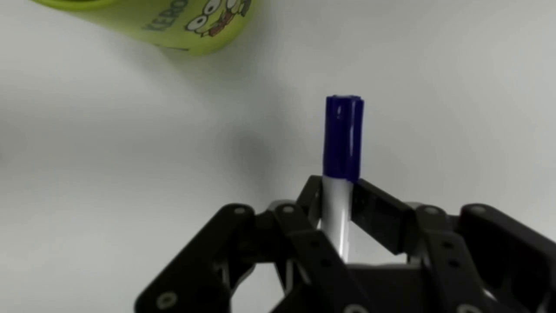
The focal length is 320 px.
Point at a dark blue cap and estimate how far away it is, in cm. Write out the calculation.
Pixel: (344, 105)
Edge pixels: (340, 178), (345, 95)
Size in pixels = √((345 - 340)² + (178 - 95)²) = 83 px
Real size ≈ 3.9 cm
Depth = focal length × real size / size in pixels = 320 × 3.9 / 83 = 15.0 cm
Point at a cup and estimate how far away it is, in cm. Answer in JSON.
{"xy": [193, 26], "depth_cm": 14.6}
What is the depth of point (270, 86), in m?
0.195
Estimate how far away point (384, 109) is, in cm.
18.9
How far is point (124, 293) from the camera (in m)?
0.233
